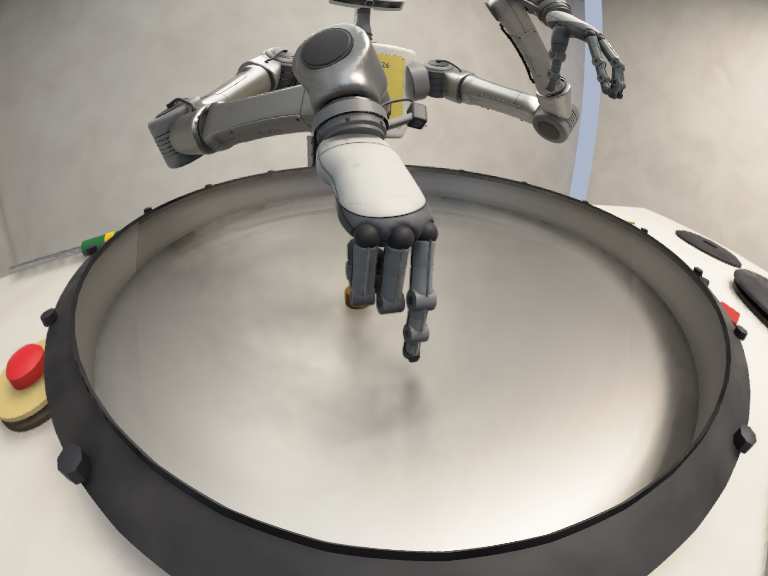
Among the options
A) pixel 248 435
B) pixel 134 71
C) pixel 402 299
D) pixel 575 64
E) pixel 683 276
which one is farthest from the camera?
pixel 575 64

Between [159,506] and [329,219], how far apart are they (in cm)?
58.1

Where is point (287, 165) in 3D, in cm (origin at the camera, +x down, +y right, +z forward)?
(-87.4, -68.8, 206.8)

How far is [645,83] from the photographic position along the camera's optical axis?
1.788 m

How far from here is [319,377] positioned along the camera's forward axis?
24.3 centimetres

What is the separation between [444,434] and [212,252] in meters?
0.441

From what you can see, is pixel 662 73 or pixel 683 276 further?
pixel 662 73

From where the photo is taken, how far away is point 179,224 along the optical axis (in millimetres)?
488

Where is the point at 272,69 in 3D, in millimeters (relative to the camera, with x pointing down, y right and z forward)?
(-493, -252, 564)

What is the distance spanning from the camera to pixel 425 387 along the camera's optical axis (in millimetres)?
238

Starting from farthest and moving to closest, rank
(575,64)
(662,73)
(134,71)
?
(575,64) → (662,73) → (134,71)

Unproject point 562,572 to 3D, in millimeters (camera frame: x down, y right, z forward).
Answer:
(89, 56, 58)

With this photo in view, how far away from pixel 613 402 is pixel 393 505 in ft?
0.670

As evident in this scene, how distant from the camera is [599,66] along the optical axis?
0.971ft

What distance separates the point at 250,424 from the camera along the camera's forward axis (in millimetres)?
196

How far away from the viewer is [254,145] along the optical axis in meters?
1.906

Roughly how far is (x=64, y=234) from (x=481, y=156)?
360.6 cm

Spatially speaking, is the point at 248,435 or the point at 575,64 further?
the point at 575,64

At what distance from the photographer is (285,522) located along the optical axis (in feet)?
0.449

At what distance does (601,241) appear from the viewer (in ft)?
1.737

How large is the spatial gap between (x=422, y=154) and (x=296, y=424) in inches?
100.11

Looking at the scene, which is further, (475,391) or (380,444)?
(475,391)

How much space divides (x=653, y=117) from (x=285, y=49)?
124.75 inches
